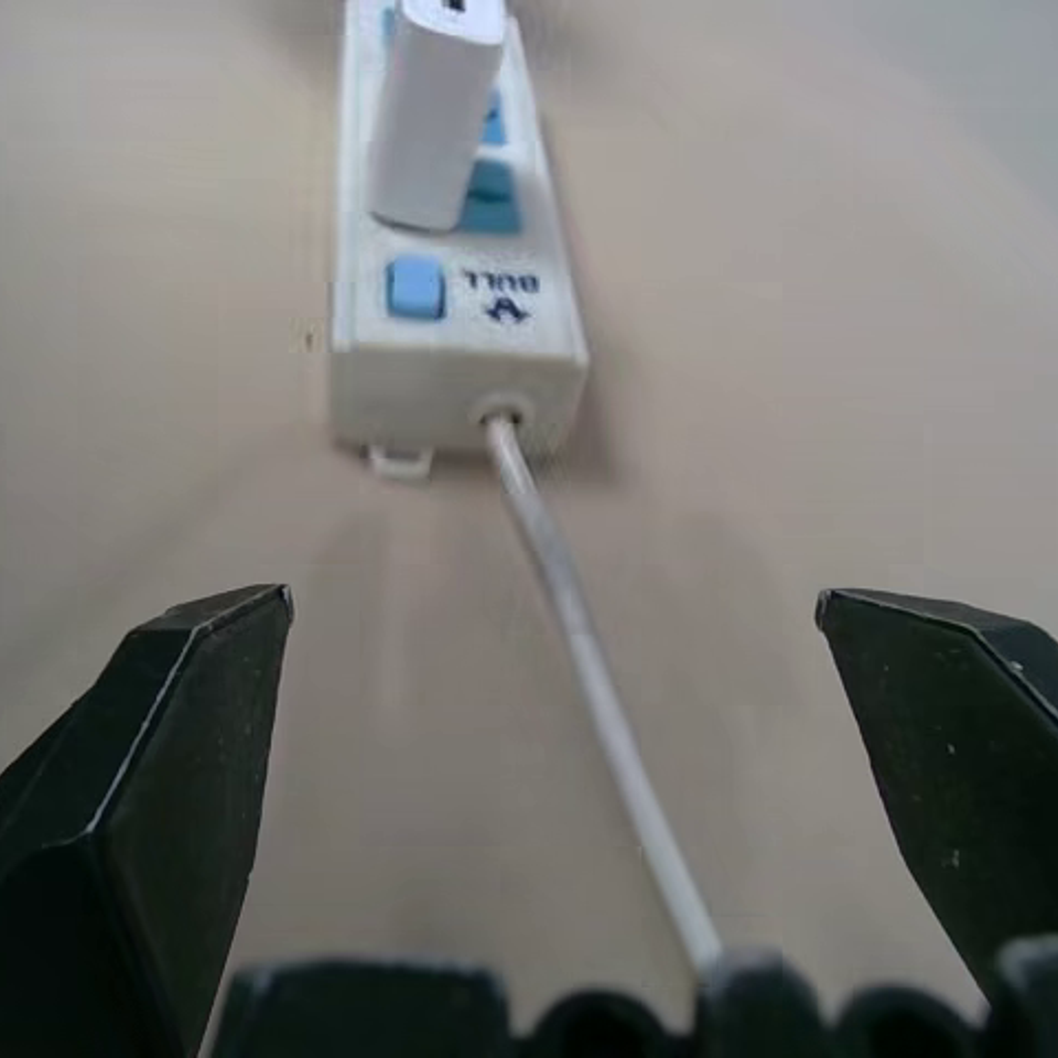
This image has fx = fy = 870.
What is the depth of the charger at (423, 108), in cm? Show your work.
Real size ≈ 2.3 cm
Endpoints: (380, 100), (481, 119)
Apparent size = √((481 − 380)² + (119 − 100)²) = 103 px
Distance = focal length × real size / apparent size = 870 × 2.3 / 103 = 19.4 cm
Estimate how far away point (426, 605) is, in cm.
20.4
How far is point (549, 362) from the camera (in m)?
0.197
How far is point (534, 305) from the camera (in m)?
0.204
